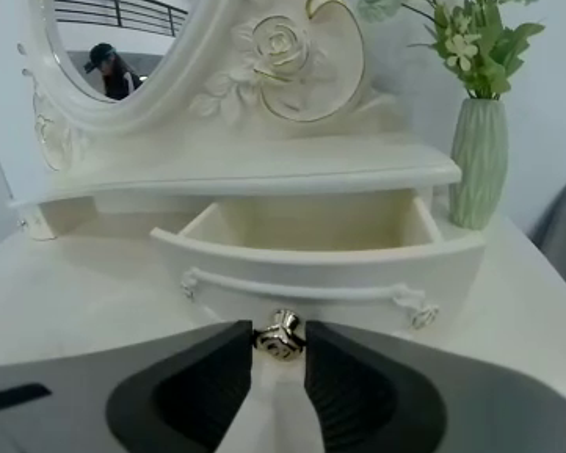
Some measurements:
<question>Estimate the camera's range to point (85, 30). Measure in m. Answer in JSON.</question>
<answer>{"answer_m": 1.893}</answer>
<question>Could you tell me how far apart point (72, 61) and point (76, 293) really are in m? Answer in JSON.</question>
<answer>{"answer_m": 0.418}</answer>
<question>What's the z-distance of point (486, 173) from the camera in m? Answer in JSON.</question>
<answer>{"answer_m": 0.173}</answer>
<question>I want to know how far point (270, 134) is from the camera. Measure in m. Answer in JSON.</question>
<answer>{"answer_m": 0.257}</answer>
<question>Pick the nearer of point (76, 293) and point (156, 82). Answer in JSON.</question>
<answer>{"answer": "point (76, 293)"}</answer>
